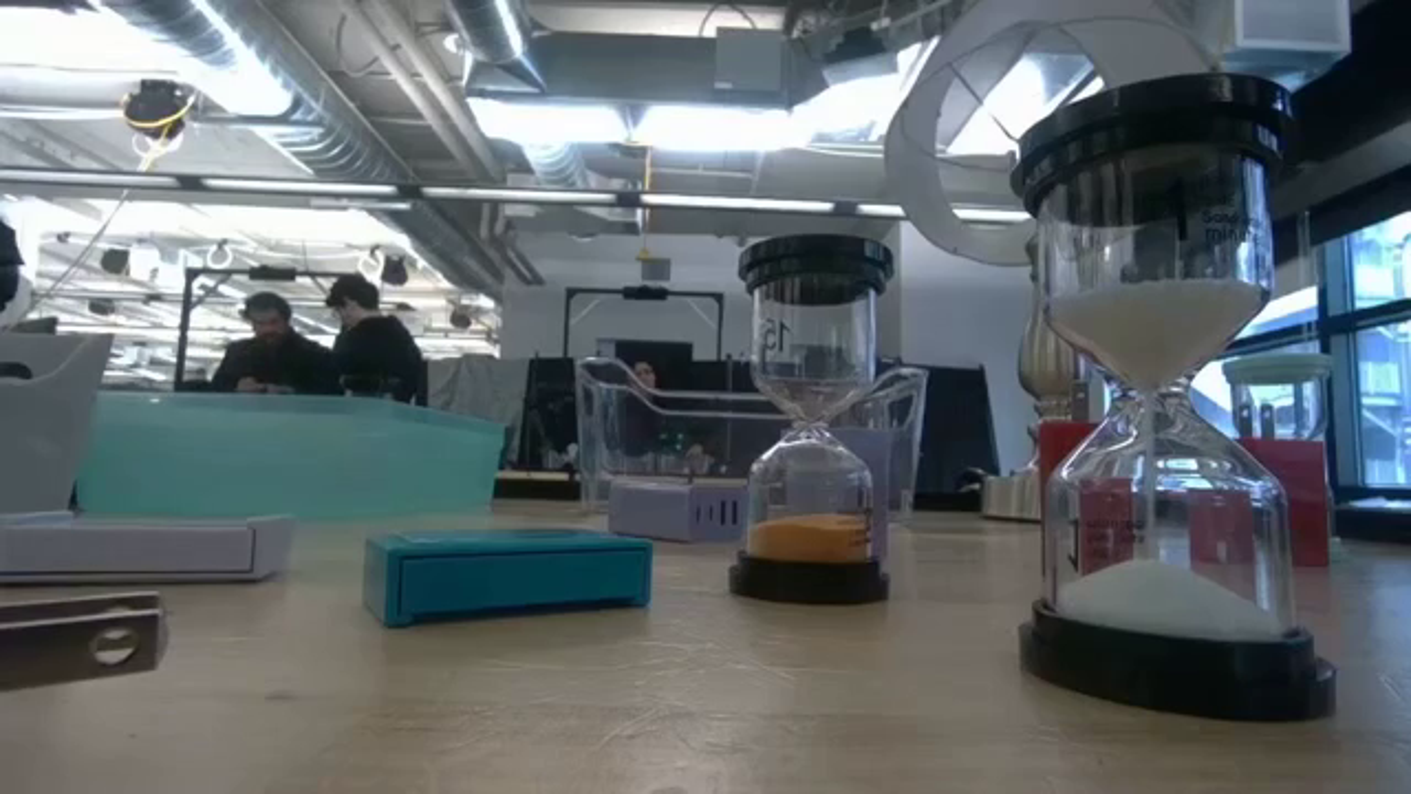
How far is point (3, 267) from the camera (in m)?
0.406
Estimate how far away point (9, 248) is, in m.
0.407
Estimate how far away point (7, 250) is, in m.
0.404
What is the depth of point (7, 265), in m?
0.409
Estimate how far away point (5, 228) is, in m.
0.407
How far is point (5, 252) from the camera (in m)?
0.402
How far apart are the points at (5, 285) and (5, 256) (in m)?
0.018
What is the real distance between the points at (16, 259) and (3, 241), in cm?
1.1
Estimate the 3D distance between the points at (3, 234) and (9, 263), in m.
0.016
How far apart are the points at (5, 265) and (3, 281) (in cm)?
0.9
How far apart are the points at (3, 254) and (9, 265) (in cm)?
1.5
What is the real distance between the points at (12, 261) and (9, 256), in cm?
0.3
